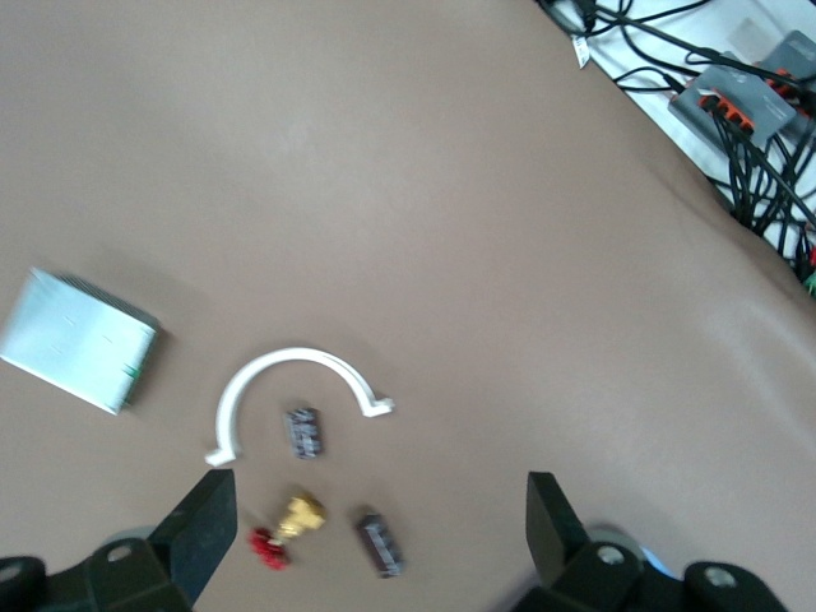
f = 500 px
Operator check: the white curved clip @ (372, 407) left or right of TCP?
left
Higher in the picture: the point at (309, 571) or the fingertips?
the fingertips
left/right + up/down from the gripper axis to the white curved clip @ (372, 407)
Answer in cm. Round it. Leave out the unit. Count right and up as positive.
[-3, -7]
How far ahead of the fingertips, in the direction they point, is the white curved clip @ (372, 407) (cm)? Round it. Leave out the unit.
34
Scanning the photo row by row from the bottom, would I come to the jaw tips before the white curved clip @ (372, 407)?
yes
